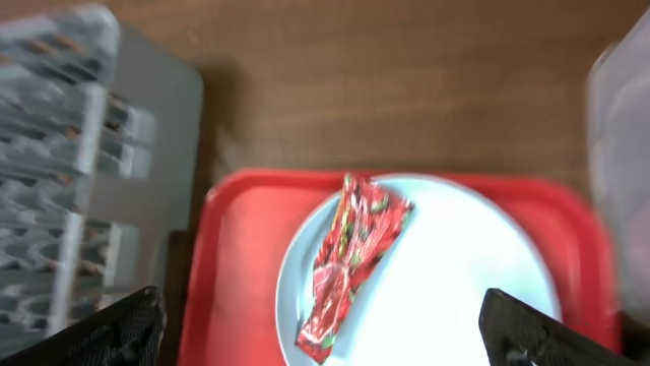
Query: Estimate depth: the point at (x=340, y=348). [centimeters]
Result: 24 cm
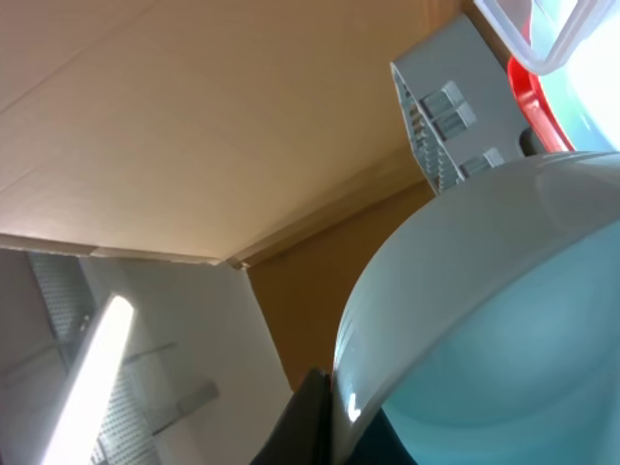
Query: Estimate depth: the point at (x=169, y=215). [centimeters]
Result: 89 cm
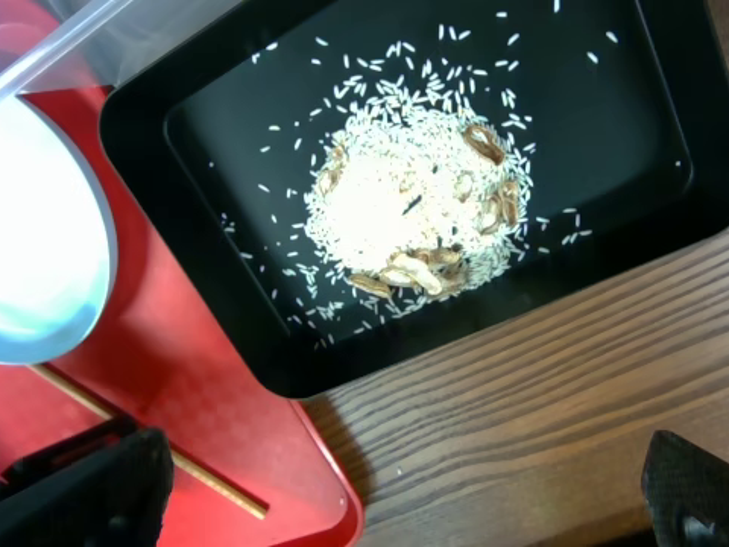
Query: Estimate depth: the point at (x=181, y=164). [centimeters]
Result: 29 cm
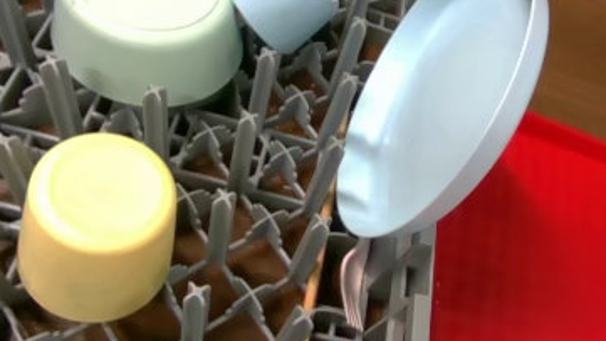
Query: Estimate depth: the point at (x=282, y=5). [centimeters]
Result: 37 cm
